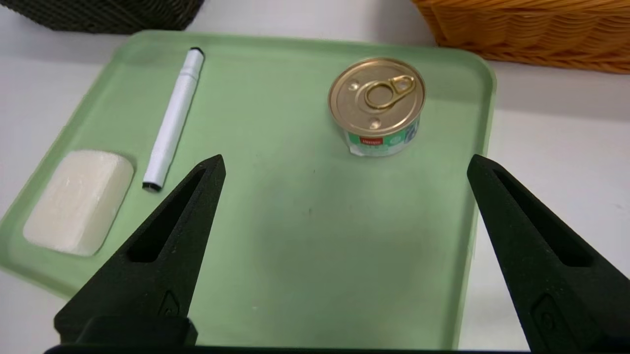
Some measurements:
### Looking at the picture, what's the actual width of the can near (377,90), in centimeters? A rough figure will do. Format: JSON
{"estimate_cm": 6}

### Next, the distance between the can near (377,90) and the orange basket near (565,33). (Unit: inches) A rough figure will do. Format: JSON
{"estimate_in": 5}

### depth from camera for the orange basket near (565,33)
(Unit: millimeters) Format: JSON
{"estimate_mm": 190}

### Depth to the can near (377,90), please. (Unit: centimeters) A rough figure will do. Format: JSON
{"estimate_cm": 23}

